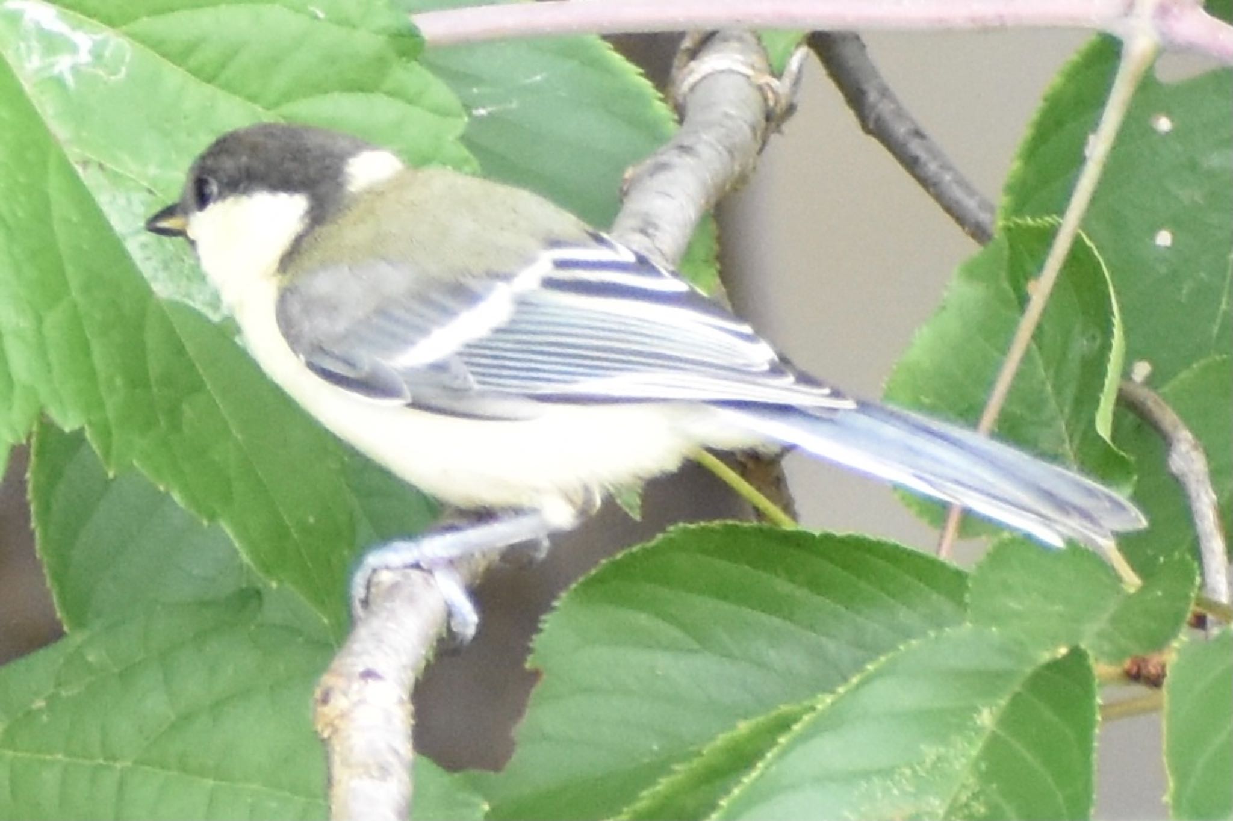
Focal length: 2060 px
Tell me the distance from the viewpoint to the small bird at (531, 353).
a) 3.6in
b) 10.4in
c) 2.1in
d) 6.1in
b)
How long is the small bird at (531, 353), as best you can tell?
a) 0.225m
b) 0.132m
b)
